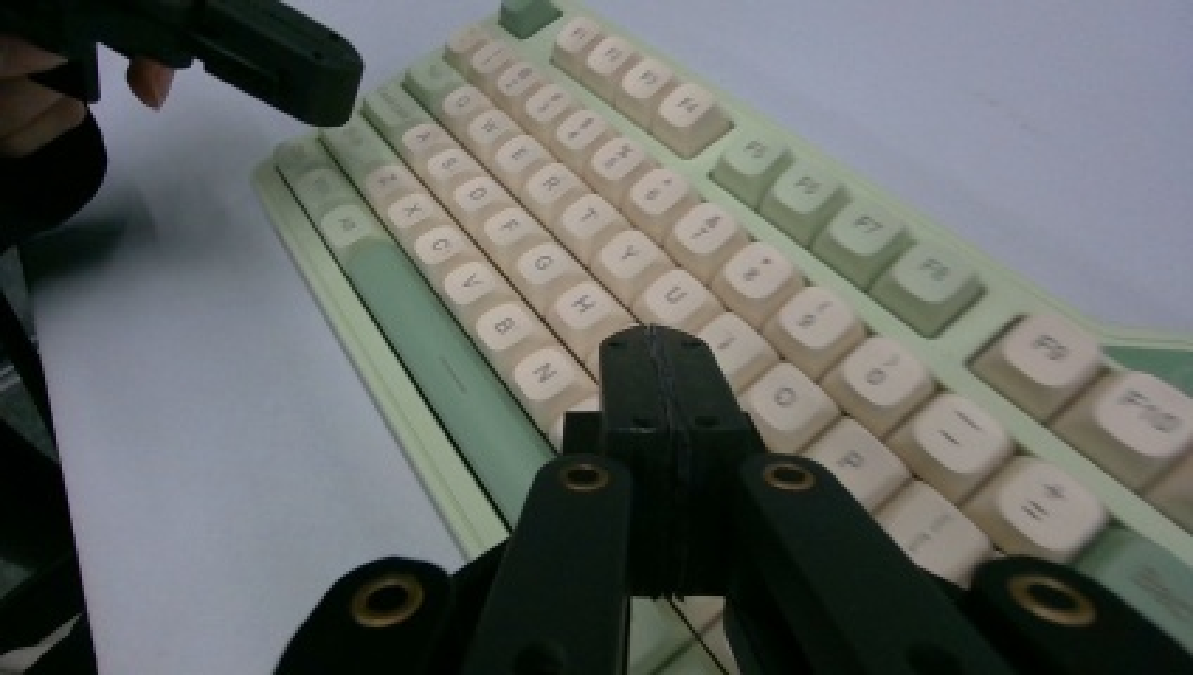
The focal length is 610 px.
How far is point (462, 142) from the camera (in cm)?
20.6
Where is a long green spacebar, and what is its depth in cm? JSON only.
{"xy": [502, 445], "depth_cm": 14.2}
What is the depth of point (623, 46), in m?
0.20
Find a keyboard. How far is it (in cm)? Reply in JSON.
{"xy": [552, 198], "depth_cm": 18.0}
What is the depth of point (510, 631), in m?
0.05
